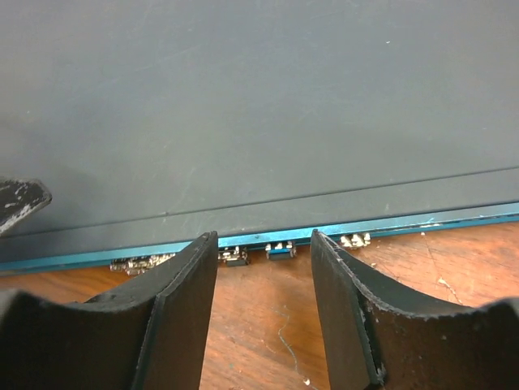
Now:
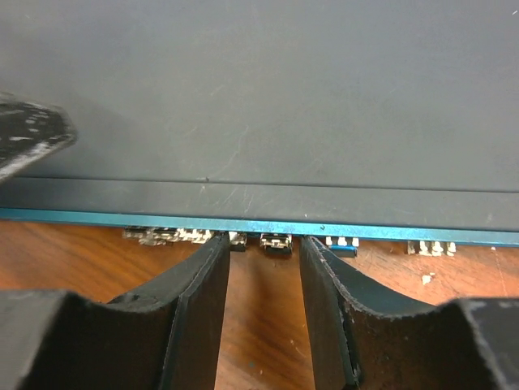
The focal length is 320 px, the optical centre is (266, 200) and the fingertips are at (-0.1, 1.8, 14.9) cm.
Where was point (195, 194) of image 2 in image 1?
[159, 226]
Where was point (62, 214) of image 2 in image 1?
[60, 258]
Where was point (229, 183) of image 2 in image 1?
[183, 213]
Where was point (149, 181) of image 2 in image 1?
[123, 222]
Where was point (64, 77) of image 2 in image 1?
[54, 154]
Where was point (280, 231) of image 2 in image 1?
[226, 245]
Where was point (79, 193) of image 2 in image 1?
[71, 240]
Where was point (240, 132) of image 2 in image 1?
[188, 172]
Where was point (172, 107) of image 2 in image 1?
[135, 162]
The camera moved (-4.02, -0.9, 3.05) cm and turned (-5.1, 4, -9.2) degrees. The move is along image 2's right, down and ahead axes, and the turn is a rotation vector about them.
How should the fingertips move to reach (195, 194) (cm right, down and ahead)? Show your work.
In image 1: (159, 226)
Lens distortion: small
Without the rotation = (159, 226) rotated by (5.1, -4, 9.2) degrees = (133, 178)
Disparity in x = 133 - 195 = -62 px
Pixels from centre = 133 - 266 = -133 px
Depth = (focal length × move right - pixels from centre × move ahead) / disparity = (320 × (-4.02) - (-133) × 3.05) / (-62) = (-1286.4 - (-405.65)) / (-62) = -880.75 / (-62) = 14.2 cm
Right of the camera = (x - centre x) × depth / focal length = (195 - 266) × 14.2 / 320 = -3.2 cm
Down from the camera = (y - centre y) × depth / focal length = (194 - 200) × 14.2 / 320 = -0.3 cm
From the fingertips = (right, down, depth) - fingertips = (-3.2, -0.3, 14.2) - (-0.1, 1.8, 14.9) = (-3.1, -2.1, -0.7) cm
Between the fingers? maybe
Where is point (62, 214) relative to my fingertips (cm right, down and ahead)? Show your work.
In image 1: (60, 258)
Lens distortion: small
Without the rotation = (60, 258) rotated by (5.1, -4, 9.2) degrees = (24, 194)
Disparity in x = 24 - 62 = -38 px
Pixels from centre = 24 - 266 = -242 px
Depth = (focal length × move right - pixels from centre × move ahead) / disparity = (320 × (-4.02) - (-242) × 3.05) / (-38) = (-1286.4 - (-738.1)) / (-38) = -548.3 / (-38) = 14.4 cm
Right of the camera = (x - centre x) × depth / focal length = (62 - 266) × 14.4 / 320 = -9.2 cm
Down from the camera = (y - centre y) × depth / focal length = (214 - 200) × 14.4 / 320 = 0.6 cm
From the fingertips = (right, down, depth) - fingertips = (-9.2, 0.6, 14.4) - (-0.1, 1.8, 14.9) = (-9.1, -1.2, -0.5) cm
Between the fingers? no
